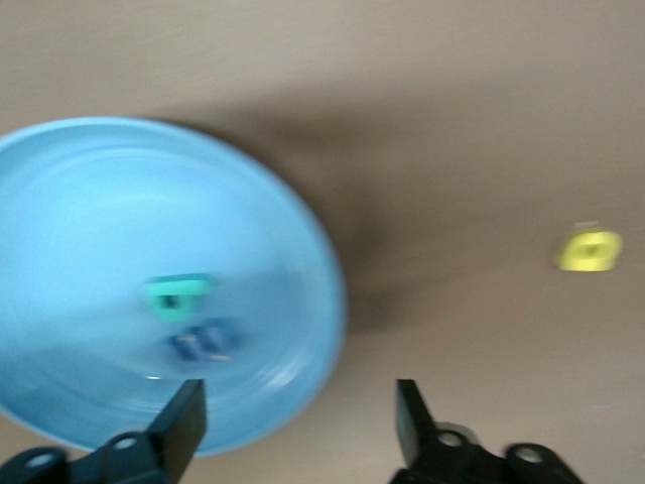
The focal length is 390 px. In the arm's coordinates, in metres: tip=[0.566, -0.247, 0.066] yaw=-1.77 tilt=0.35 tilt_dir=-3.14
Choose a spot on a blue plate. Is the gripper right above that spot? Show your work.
Blue plate: pixel (92, 202)
Going straight down, the gripper lands at: (298, 318)
Error right in the picture ~ -0.095 m
Error up in the picture ~ 0.068 m
Picture right, in the arm's axes = (cos(yaw), sin(yaw)) = (cos(-1.77), sin(-1.77)) = (-0.198, -0.980)
Picture up, in the arm's axes = (-sin(yaw), cos(yaw)) = (0.980, -0.198)
Move = error right * picture right + error up * picture up = -0.095 * (-0.198, -0.980) + 0.068 * (0.980, -0.198) = (0.085, 0.080) m
New position = tip + move = (0.566, -0.247) + (0.085, 0.080) = (0.651, -0.167) m
Distance to move = sqrt(0.085**2 + 0.080**2) = 0.117 m
Lined up (within 0.02 m)? 0.117 >= 0.02, so no
